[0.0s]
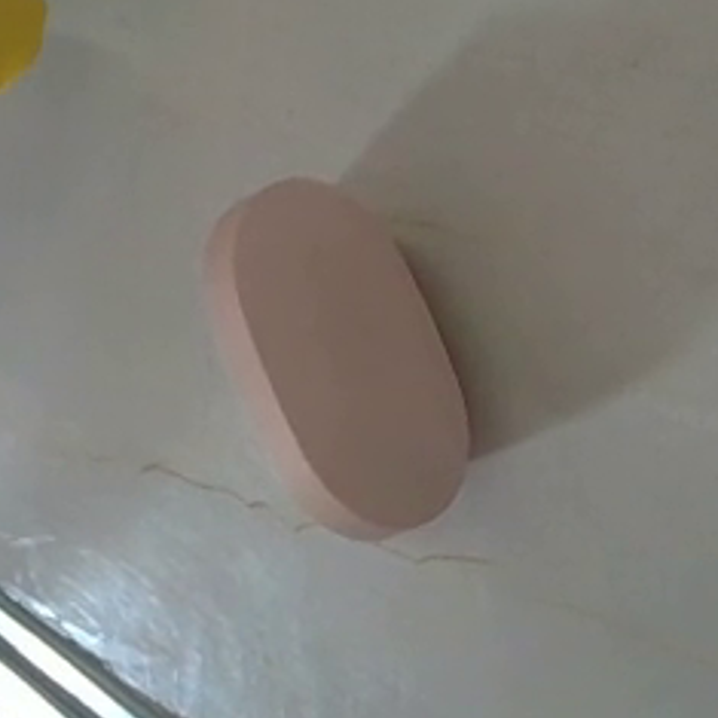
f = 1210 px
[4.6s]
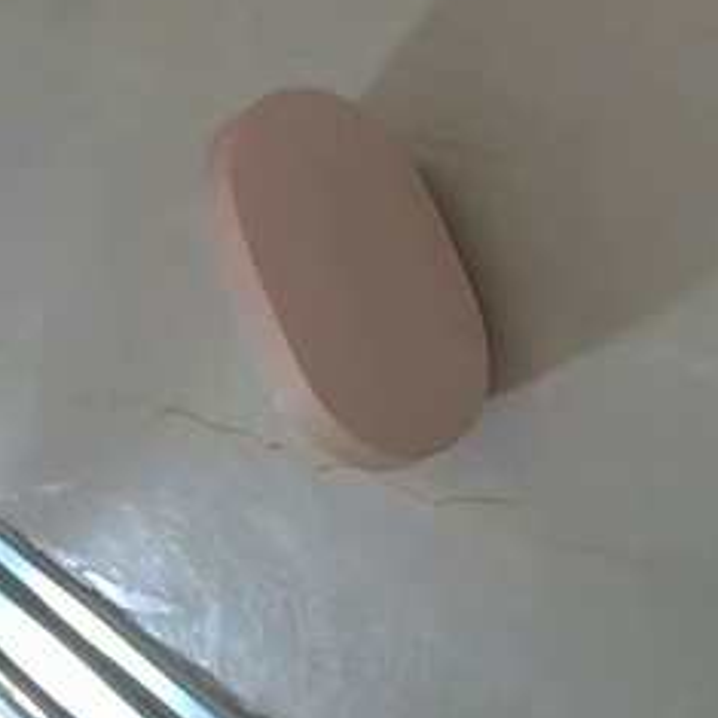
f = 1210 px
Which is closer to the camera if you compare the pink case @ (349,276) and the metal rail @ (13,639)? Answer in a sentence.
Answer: Looking at the pink case @ (349,276) and the metal rail @ (13,639), what sits nearer the lens is the pink case.
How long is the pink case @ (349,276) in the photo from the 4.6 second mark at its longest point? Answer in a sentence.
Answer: Judging from the image, the pink case @ (349,276) in the photo from the 4.6 second mark is about 0.059 meters long.
